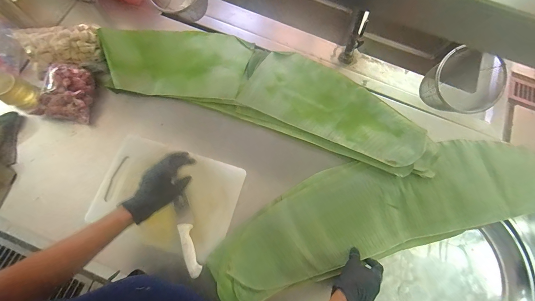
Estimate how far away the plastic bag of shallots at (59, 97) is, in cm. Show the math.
Endpoints: (42, 88), (94, 99)
Real size ~ 14.3 cm
Size in pixels = sqrt((94 - 42)**2 + (99 - 88)**2) = 53 px
Focal length ~ 240 px
Depth = focal length * real size / size in pixels = 240 * 14.3 / 53 = 64.8 cm
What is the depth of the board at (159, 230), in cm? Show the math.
Endpoints: (103, 178), (231, 220)
Real size ~ 33.8 cm
Size in pixels = sqrt((231 - 103)**2 + (220 - 178)**2) = 135 px
Depth = focal length * real size / size in pixels = 240 * 33.8 / 135 = 60.1 cm
